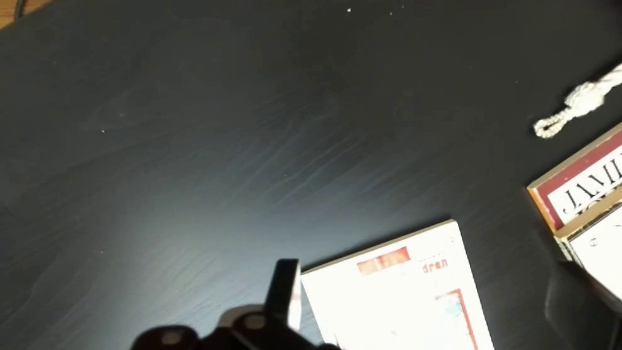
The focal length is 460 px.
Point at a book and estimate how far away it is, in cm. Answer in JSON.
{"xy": [575, 185], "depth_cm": 37.6}
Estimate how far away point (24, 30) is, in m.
0.330
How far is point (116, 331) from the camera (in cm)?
37.7
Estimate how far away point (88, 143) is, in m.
0.348
